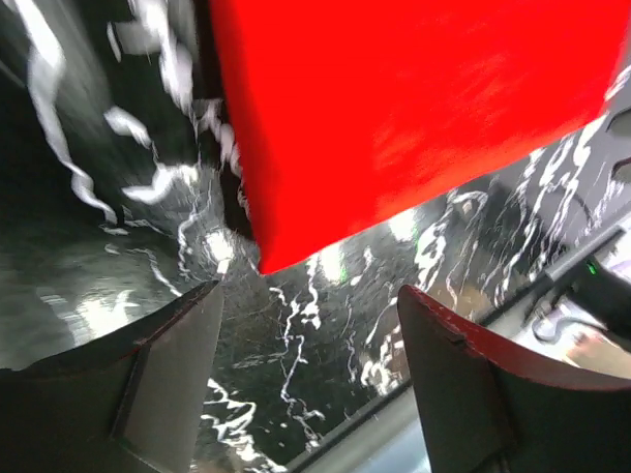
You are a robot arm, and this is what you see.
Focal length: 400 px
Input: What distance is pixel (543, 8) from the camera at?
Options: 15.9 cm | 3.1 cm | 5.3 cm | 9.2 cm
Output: 15.9 cm
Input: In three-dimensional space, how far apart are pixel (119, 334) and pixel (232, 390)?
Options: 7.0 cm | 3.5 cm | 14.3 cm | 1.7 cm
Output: 14.3 cm
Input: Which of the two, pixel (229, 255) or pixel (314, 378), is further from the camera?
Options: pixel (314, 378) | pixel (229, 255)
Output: pixel (314, 378)
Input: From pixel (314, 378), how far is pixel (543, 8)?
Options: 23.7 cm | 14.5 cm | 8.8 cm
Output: 23.7 cm
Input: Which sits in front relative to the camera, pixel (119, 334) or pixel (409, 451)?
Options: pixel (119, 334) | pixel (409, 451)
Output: pixel (119, 334)
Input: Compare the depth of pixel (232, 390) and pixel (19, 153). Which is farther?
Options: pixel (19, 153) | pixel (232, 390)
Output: pixel (232, 390)
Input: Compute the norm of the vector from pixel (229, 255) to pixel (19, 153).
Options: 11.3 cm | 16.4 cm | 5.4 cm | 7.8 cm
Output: 7.8 cm
